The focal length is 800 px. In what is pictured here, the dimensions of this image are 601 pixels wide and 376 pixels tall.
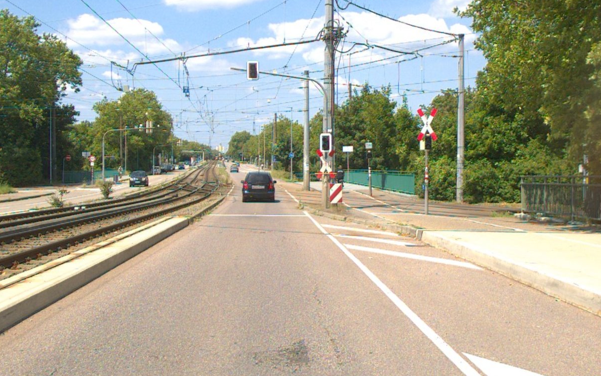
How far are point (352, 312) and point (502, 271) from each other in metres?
4.94

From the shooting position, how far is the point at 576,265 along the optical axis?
11901 mm

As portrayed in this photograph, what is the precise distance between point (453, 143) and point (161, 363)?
38.9 meters

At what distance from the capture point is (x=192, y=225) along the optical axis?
83.9 feet

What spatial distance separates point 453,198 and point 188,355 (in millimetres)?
37789

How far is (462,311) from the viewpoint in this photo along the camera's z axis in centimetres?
944

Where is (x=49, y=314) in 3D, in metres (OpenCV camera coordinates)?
(-2.77, 1.33, 8.88)

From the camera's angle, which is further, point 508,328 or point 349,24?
point 349,24

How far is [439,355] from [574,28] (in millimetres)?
12508

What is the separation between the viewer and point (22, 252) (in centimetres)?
1499

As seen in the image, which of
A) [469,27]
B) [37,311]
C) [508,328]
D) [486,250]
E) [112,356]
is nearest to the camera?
[112,356]

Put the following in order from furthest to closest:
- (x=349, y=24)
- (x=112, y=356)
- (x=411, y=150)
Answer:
(x=411, y=150)
(x=349, y=24)
(x=112, y=356)

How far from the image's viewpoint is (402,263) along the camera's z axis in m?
14.7

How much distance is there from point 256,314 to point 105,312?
172 centimetres

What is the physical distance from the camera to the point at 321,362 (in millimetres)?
6917

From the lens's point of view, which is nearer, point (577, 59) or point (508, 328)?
point (508, 328)

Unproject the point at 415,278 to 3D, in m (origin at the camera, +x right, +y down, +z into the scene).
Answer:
(1.79, 1.33, 12.61)

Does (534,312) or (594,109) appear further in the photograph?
(594,109)

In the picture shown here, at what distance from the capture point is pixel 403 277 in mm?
12703

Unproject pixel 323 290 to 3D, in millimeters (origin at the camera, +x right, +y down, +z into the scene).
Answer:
(312, 1335, 11007)

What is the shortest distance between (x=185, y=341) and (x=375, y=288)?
426 centimetres

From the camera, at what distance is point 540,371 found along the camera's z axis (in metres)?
6.54

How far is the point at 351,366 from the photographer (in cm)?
668
